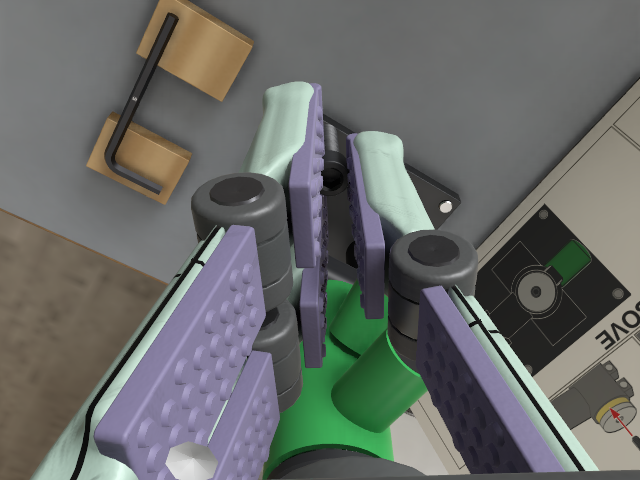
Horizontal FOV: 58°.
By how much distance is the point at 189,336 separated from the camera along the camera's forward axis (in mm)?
67

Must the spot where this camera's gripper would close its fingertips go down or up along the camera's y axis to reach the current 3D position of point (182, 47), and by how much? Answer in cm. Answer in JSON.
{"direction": "up", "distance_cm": 8.6}

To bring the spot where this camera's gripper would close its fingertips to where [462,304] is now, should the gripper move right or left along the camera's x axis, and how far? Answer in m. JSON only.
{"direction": "right", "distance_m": 0.018}

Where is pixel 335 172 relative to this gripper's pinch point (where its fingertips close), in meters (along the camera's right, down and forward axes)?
(0.000, -0.008, 0.011)

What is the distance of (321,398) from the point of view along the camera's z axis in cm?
21.3

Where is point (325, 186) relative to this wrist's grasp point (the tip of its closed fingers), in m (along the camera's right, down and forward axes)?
(-0.003, -0.004, 0.010)

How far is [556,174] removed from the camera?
12.90 inches

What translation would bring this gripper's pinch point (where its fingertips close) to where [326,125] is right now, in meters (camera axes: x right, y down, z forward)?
(-0.002, -0.023, 0.028)

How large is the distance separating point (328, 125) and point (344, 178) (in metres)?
0.027

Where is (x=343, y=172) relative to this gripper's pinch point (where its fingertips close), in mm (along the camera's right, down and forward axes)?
(2, -7, 7)

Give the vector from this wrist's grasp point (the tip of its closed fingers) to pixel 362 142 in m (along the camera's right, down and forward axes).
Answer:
(0.006, -0.013, 0.001)

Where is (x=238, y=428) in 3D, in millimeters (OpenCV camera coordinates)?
(-12, 28, 87)

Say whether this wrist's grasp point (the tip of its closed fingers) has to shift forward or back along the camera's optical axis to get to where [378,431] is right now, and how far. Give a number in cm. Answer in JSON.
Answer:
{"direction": "forward", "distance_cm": 7.5}

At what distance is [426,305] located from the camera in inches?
3.53

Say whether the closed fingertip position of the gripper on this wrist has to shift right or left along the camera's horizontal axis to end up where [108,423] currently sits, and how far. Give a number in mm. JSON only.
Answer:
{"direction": "left", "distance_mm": 25}

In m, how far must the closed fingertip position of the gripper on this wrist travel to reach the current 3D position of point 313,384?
0.108

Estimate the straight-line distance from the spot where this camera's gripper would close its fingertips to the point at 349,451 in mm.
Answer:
102

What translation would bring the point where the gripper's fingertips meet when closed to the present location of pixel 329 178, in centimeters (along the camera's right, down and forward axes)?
(-0.2, -0.6, 1.2)
